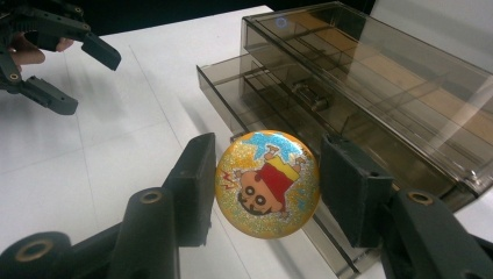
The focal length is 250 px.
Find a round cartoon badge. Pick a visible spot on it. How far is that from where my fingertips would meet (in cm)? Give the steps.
Where the fingertips would meet: at (266, 153), depth ≈ 11.2 cm
Round cartoon badge: at (268, 191), depth ≈ 8.4 cm
Ahead = object depth − fingertip depth = 8.4 − 11.2 = -2.8 cm
Right of the fingertips ≈ -0.2 cm
Down from the fingertips ≈ 1.1 cm
Straight-line distance = √(ahead² + right² + down²) = √((-2.8)² + (-0.2)² + 1.1²) = 3.0 cm
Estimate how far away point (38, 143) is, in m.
0.265
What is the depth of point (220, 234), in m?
0.209
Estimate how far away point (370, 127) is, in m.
0.161
